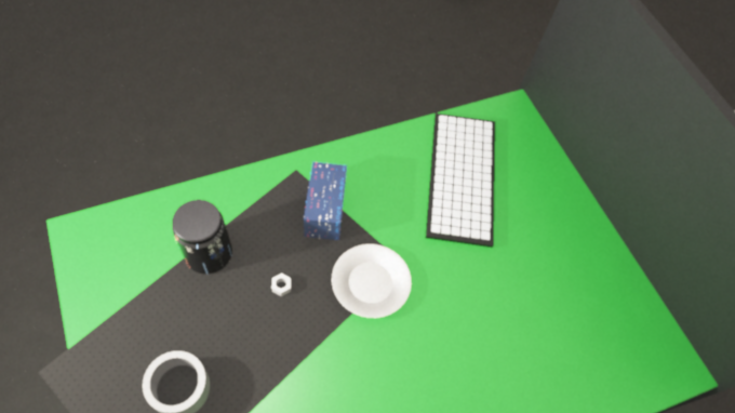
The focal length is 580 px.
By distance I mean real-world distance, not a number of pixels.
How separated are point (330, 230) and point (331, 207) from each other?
0.046 metres

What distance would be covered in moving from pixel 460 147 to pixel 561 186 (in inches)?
8.62

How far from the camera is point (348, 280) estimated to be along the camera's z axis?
1.049 metres

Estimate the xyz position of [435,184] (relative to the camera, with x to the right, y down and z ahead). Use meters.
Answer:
(0.134, -0.044, 1.157)

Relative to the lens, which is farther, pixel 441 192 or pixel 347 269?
pixel 441 192

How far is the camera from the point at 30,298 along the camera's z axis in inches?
66.60

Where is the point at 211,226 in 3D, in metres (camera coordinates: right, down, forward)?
(-0.257, 0.033, 0.940)

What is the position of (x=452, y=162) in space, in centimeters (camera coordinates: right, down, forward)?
(17.2, -8.9, 118.7)

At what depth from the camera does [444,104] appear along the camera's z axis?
220.7 centimetres

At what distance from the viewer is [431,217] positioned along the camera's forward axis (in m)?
1.121

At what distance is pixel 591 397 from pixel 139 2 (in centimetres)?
220.9

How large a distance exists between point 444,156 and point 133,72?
147.3cm

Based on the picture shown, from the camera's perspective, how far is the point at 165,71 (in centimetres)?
217.6

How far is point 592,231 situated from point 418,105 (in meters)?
1.154

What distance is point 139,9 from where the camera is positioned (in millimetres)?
2329

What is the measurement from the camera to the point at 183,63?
2.205 m

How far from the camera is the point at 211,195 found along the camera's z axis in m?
1.121

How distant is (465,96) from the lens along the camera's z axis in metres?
2.234

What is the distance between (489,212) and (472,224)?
4.4 centimetres
